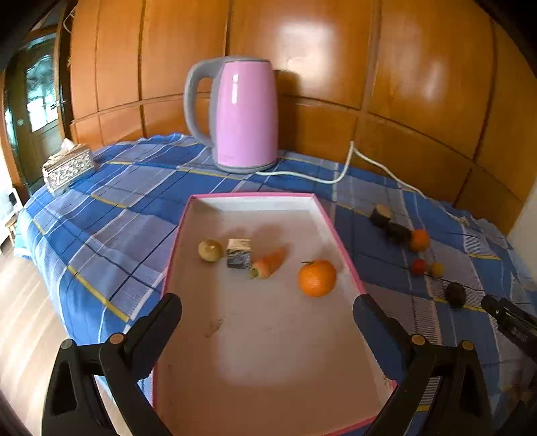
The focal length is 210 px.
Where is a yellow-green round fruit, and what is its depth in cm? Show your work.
Location: (210, 250)
Edges: (211, 239), (211, 263)
Size in pixels = 263 - 239 = 24 px
Actual size ≈ 2.6 cm
Distance = focal length × actual size / size in pixels = 210 × 2.6 / 24 = 22.8 cm
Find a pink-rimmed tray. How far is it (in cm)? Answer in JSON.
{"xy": [175, 255], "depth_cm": 20.5}
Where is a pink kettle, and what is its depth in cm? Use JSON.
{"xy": [245, 114], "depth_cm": 33.6}
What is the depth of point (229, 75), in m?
0.288
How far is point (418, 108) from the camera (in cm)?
34.2
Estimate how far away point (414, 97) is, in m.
0.330
